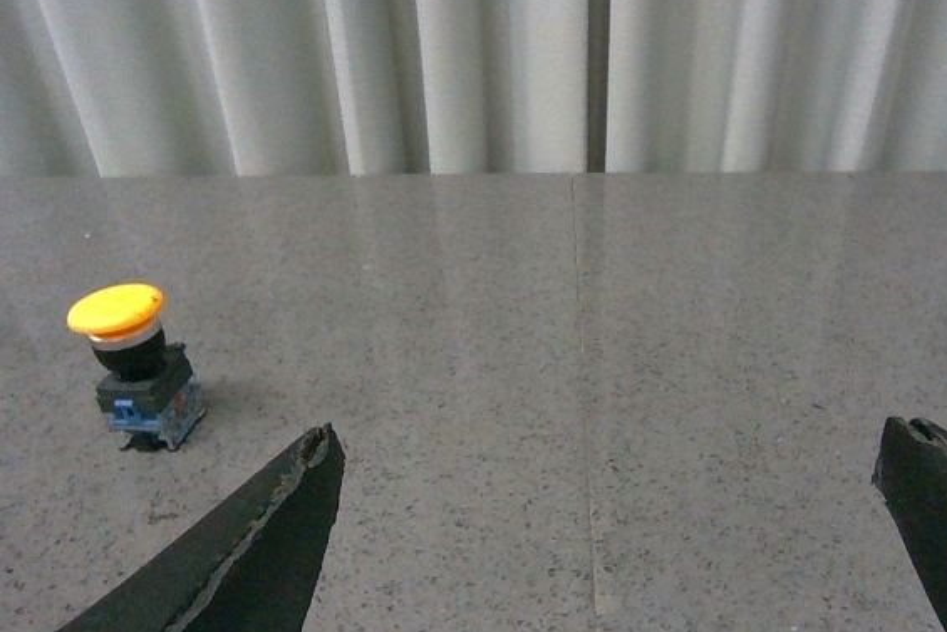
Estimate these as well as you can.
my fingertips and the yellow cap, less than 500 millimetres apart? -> yes
